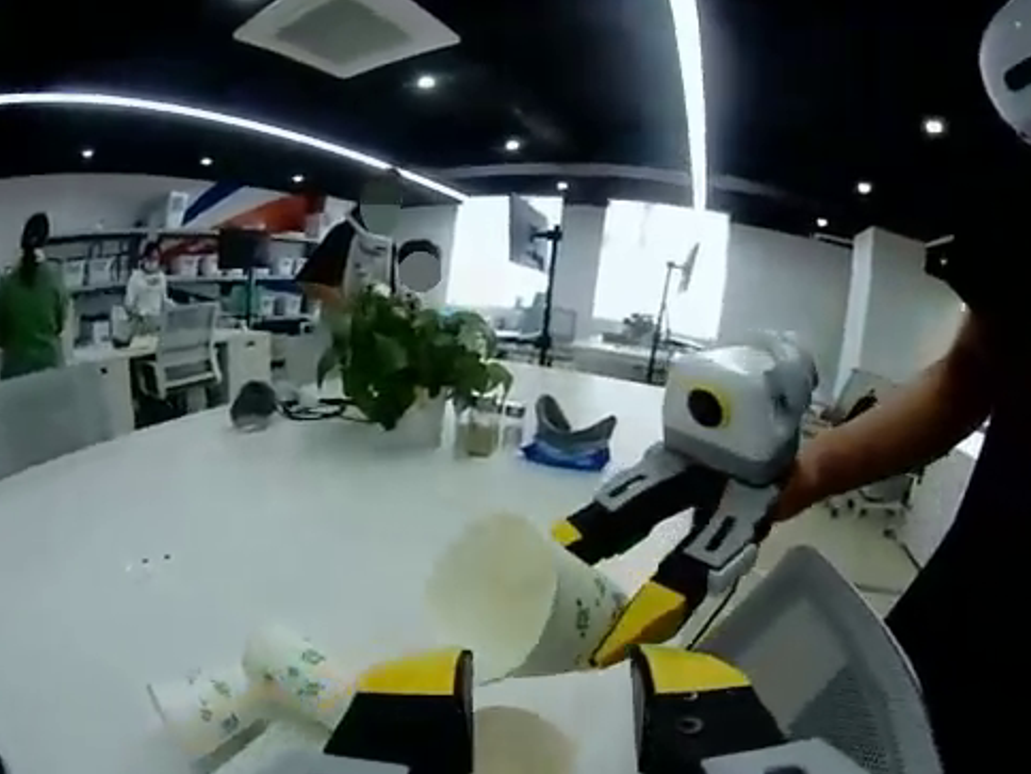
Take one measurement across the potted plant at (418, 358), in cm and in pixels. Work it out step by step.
Real size ≈ 25.0 cm
Edges: (397, 430), (433, 309)
Size in the image = √((433 - 397)² + (430 - 309)²) = 126 px
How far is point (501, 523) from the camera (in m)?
0.18
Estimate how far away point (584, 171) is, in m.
4.65
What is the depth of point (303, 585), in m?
0.43
